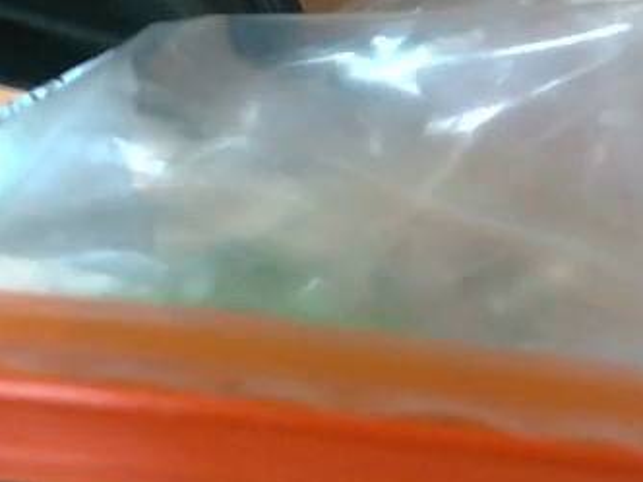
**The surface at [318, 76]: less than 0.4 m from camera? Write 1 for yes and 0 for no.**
1

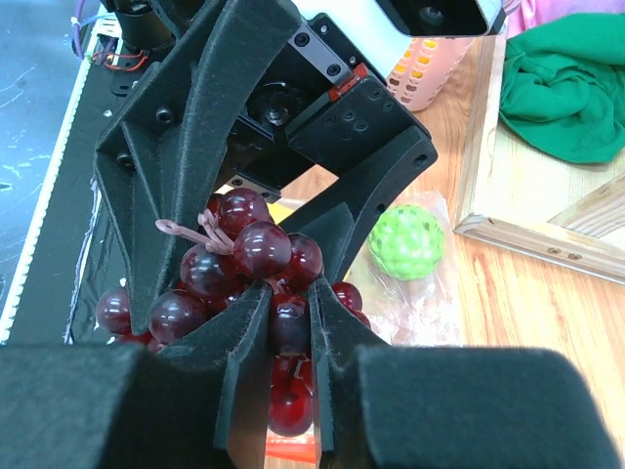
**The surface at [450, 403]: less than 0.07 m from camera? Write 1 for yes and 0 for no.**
1

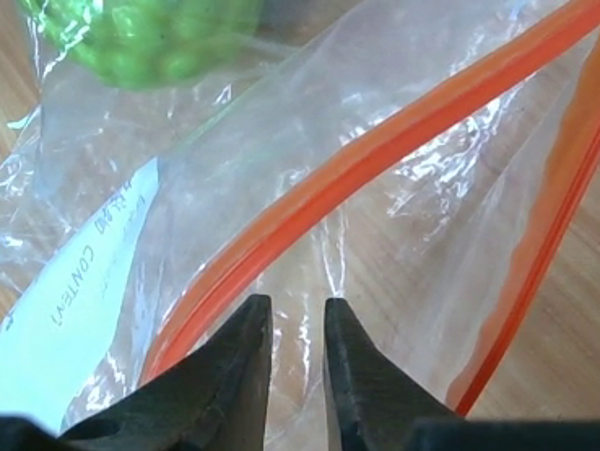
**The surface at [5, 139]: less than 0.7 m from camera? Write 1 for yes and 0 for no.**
1

